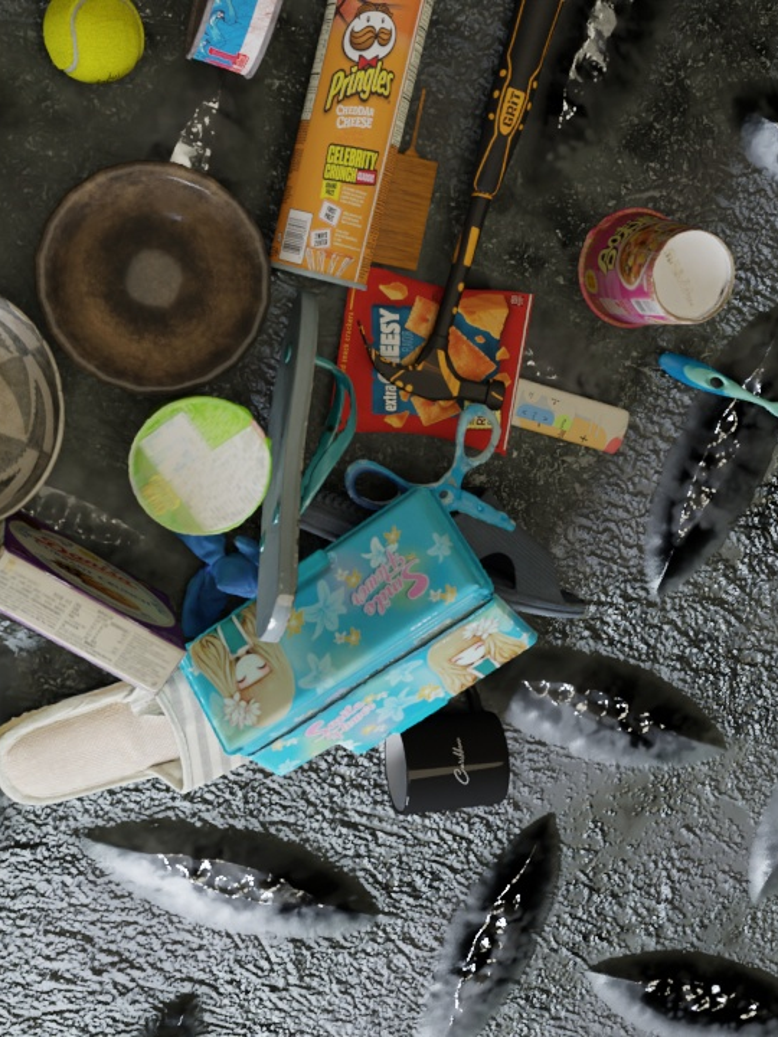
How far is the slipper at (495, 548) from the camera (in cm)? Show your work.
Edge pixels: (312, 503), (587, 606)
Physical span across the line of sight ~ 23.2 cm
Span in pixels = sqrt((587 - 312)**2 + (606 - 503)**2) = 294 px
Focal length ~ 1320 px
Depth = focal length * physical span / span in pixels = 1320 * 23.2 / 294 = 104.2 cm
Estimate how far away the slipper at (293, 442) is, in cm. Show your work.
Edge pixels: (317, 295), (271, 641)
Physical span across the line of sight ~ 25.2 cm
Span in pixels = sqrt((317 - 271)**2 + (641 - 295)**2) = 349 px
Depth = focal length * physical span / span in pixels = 1320 * 25.2 / 349 = 95.3 cm
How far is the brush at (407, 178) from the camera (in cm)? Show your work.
Edge pixels: (425, 90), (386, 267)
Physical span across the line of sight ~ 13.8 cm
Span in pixels = sqrt((425 - 386)**2 + (267 - 90)**2) = 181 px
Depth = focal length * physical span / span in pixels = 1320 * 13.8 / 181 = 100.6 cm
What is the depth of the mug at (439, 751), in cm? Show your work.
Edge pixels: (383, 751), (509, 751)
Physical span across the line of sight ~ 10.5 cm
Span in pixels = 509 - 383 = 126 px
Depth = focal length * physical span / span in pixels = 1320 * 10.5 / 126 = 110.0 cm
